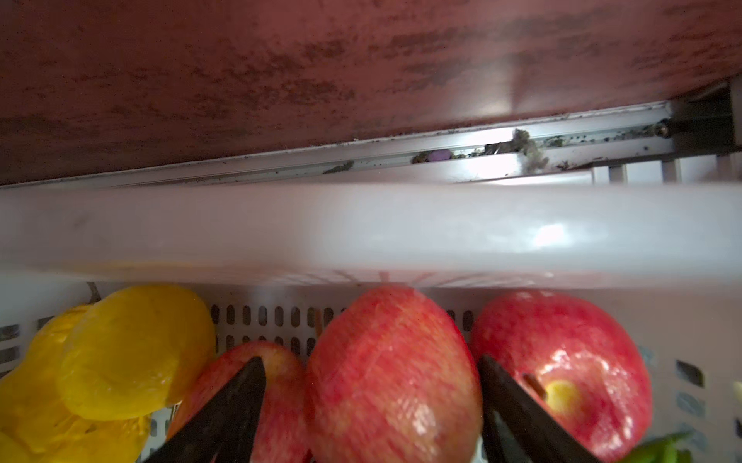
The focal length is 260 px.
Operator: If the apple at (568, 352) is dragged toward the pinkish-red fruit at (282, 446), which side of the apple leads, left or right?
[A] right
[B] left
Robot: [B] left
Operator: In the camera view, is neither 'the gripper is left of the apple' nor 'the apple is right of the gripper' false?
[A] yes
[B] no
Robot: [A] yes
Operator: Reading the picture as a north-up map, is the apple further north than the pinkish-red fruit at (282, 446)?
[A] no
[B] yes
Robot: [B] yes
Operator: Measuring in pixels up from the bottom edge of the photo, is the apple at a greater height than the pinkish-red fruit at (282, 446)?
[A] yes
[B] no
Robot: [A] yes
